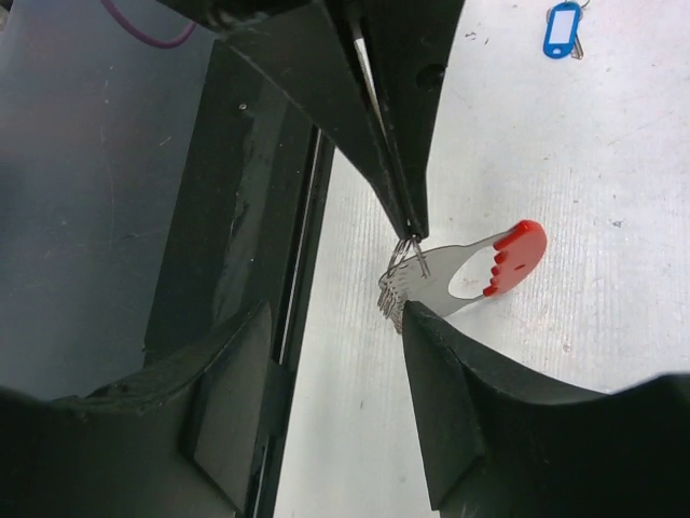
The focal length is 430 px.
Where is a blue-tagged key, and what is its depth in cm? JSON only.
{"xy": [564, 16], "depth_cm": 33.9}
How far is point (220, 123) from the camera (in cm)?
42.6
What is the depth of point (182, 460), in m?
0.066
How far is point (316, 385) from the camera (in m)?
0.333
